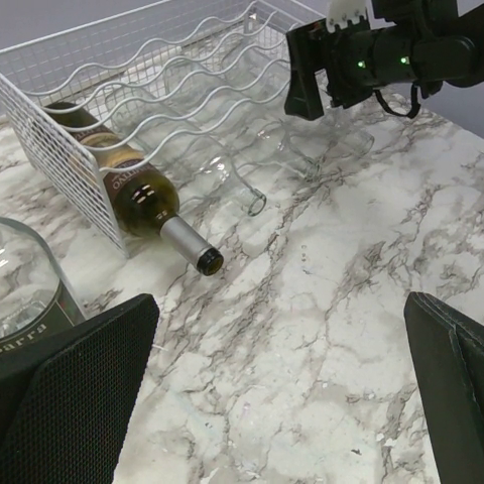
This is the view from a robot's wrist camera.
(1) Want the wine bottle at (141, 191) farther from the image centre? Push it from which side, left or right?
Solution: right
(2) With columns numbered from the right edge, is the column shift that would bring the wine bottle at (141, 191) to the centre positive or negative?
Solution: negative
